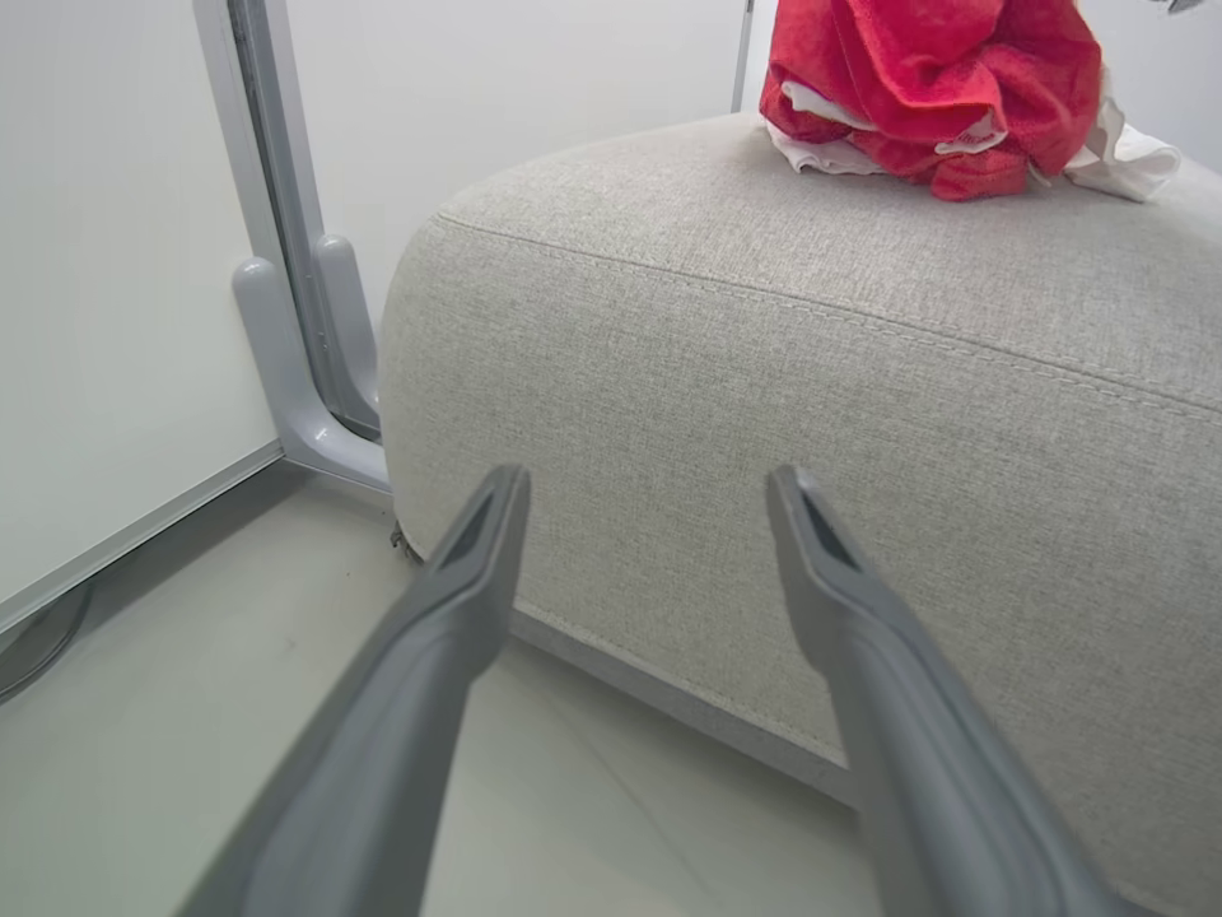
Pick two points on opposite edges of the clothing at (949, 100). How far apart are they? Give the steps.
True size ≈ 15.1 cm
Opposite edges: (760, 100), (1100, 100)
Size in pixels = 1100 - 760 = 340 px
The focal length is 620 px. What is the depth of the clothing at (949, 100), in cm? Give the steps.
Depth = focal length · true size / size in pixels = 620 · 15.1 / 340 = 27.5 cm
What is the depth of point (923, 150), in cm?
29.4
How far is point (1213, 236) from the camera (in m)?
0.281
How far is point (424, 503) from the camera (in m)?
0.381
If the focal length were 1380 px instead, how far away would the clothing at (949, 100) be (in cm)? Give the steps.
Depth = focal length · true size / size in pixels = 1380 · 15.1 / 340 = 61.3 cm
